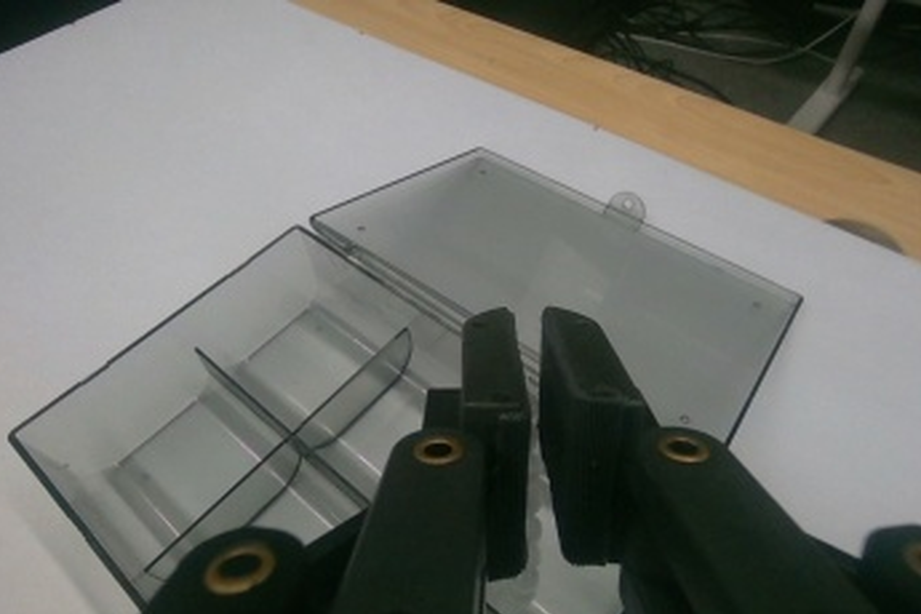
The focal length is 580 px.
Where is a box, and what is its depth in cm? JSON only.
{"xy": [230, 431], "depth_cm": 23.4}
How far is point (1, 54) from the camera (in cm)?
43.6
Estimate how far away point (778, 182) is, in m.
0.339
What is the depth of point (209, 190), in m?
0.329
